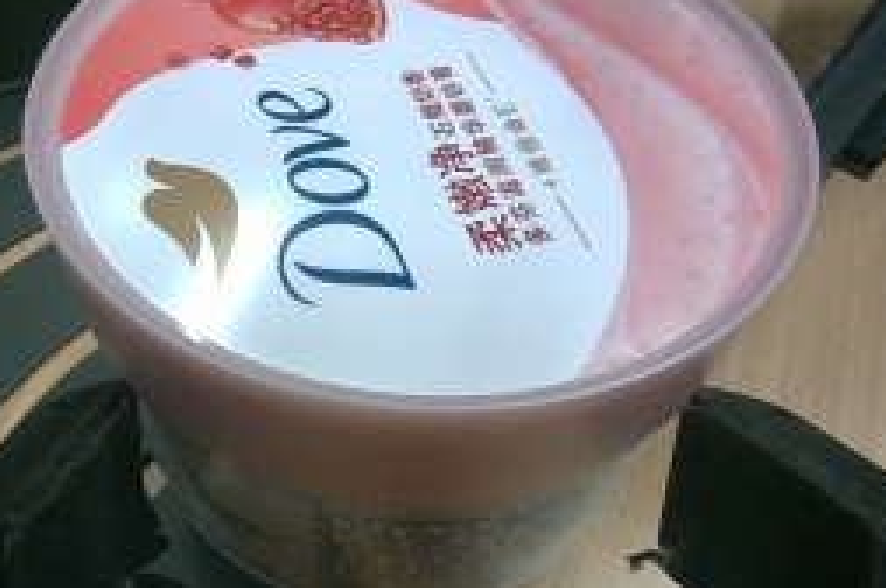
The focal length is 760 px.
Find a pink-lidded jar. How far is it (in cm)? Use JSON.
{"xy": [425, 204], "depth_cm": 7.6}
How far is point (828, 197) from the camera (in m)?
0.21
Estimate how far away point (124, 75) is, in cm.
8.5
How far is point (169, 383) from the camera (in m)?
0.07
